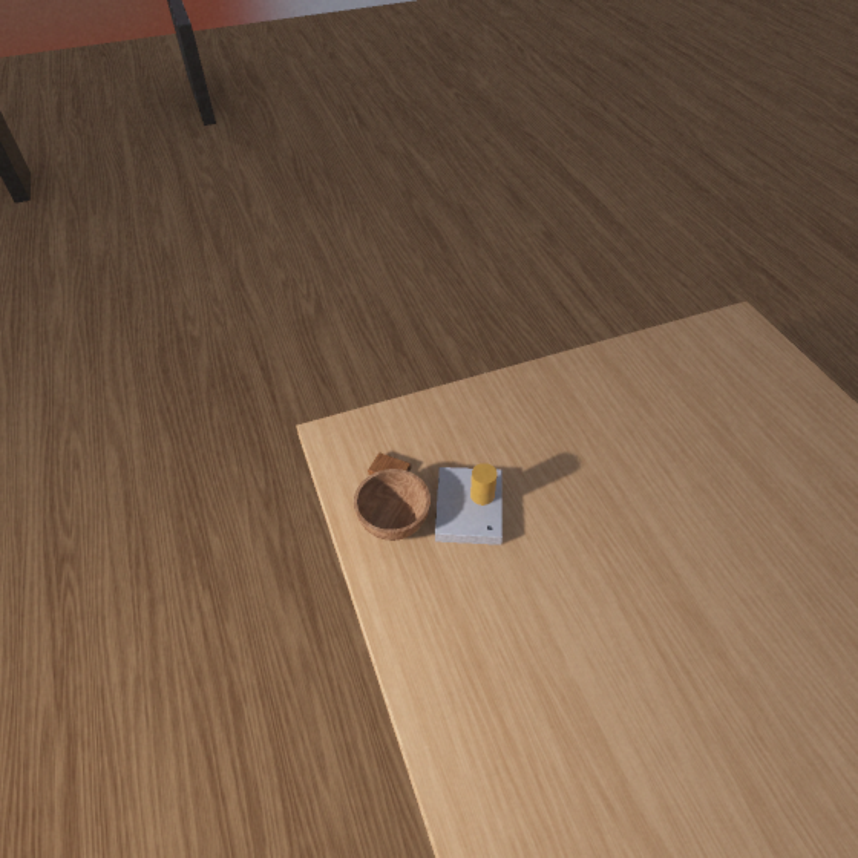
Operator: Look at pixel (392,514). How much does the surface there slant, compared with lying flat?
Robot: 0°
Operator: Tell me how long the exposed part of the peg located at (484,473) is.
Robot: 5 centimetres
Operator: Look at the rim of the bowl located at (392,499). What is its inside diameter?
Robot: 9 centimetres
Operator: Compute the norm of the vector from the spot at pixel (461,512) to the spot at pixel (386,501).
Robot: 11 centimetres
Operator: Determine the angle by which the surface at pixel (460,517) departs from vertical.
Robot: 90°
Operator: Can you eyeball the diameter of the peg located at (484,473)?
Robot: 3 centimetres
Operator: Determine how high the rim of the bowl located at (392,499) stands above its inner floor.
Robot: 4 centimetres
